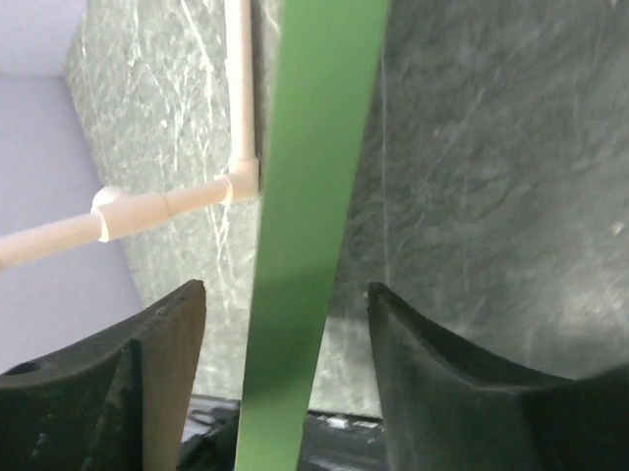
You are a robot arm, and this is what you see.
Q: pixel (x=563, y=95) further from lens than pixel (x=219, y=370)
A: no
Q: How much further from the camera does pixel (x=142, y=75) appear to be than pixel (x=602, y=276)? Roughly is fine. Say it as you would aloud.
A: thirty-five centimetres
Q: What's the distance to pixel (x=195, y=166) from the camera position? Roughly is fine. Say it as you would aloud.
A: fifty-nine centimetres
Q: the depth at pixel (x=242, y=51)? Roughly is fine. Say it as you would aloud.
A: forty-three centimetres
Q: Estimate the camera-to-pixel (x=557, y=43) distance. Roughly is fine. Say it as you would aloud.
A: twenty-six centimetres
